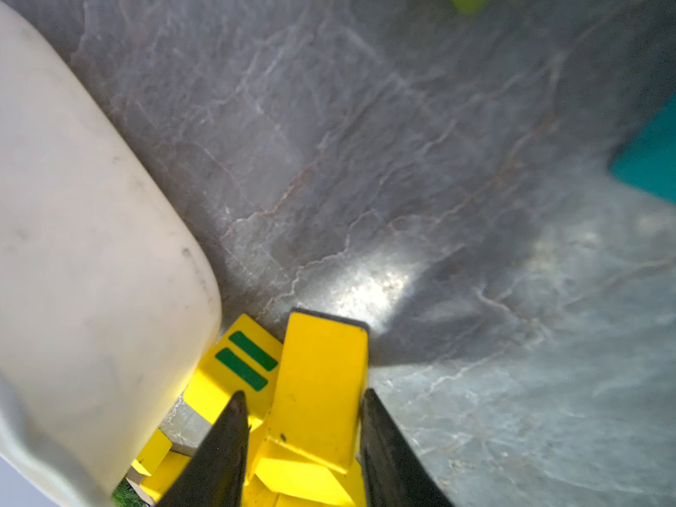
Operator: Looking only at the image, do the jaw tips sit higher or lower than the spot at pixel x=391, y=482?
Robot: higher
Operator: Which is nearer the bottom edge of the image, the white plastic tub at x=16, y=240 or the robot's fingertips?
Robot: the robot's fingertips
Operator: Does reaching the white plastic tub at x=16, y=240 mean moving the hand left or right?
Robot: left
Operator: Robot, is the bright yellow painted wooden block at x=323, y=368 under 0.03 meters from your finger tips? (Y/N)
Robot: Y
